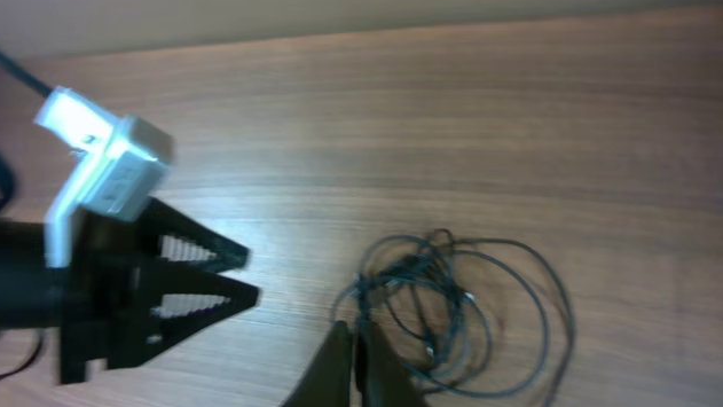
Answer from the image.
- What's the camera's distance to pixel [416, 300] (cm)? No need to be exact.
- Depth: 39 cm.
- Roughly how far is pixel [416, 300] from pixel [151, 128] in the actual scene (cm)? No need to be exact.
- Approximately 30 cm.
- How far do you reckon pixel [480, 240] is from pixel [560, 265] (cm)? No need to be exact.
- ~8 cm
